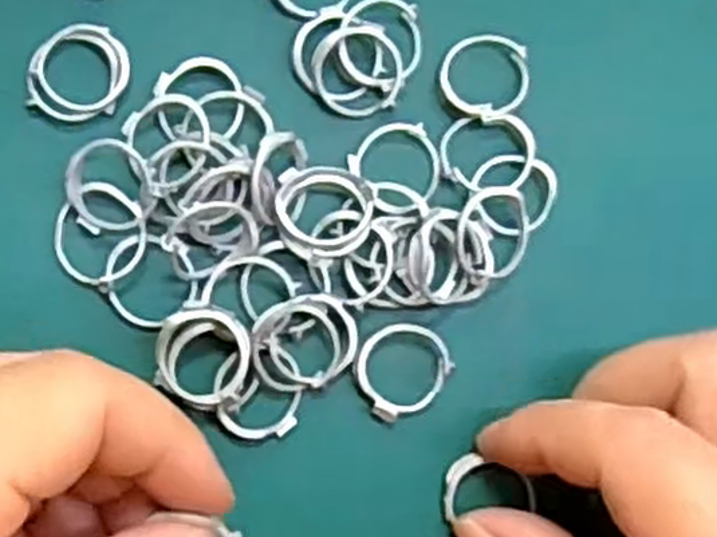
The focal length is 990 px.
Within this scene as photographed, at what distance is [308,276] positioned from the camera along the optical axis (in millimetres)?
233

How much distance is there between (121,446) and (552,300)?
0.417 ft

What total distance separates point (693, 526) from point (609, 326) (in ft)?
0.249

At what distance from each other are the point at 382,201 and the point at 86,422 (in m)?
0.102

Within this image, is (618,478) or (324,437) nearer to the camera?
(618,478)

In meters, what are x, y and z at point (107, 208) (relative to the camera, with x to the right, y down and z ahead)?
(-0.058, -0.014, 0.224)

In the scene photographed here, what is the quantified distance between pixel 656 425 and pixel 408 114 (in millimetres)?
90

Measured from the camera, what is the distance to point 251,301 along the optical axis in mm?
231

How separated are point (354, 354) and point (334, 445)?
2.2 centimetres

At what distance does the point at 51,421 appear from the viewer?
151 mm

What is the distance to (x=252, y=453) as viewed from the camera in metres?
0.228

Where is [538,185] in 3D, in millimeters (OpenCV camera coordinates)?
(41, -20, 248)

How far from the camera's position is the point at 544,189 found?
0.249 metres

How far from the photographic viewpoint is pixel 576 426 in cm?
21.1

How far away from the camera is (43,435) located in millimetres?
150

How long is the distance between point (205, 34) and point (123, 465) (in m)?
0.112

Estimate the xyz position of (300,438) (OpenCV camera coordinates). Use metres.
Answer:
(-0.014, 0.040, 0.231)

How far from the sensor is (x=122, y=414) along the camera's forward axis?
162 mm

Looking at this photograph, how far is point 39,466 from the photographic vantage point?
14.9cm
